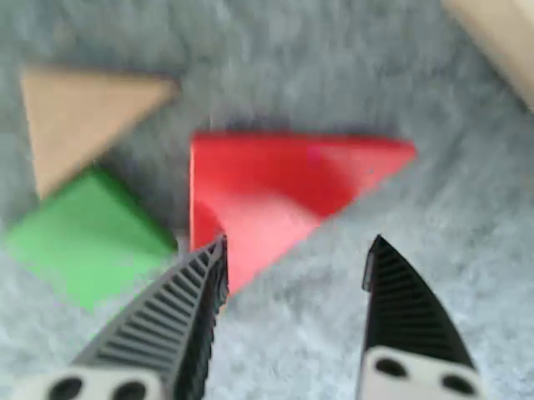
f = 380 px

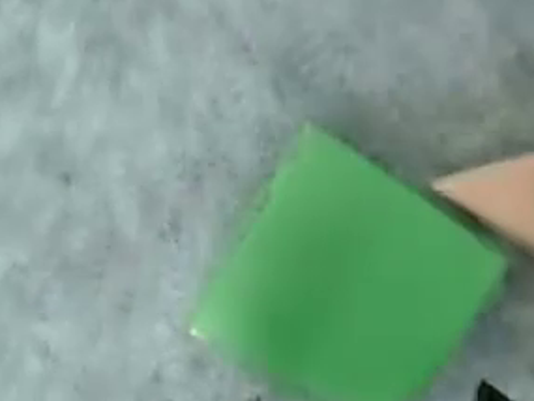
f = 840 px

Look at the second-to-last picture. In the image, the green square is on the left.
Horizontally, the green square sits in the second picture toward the right.
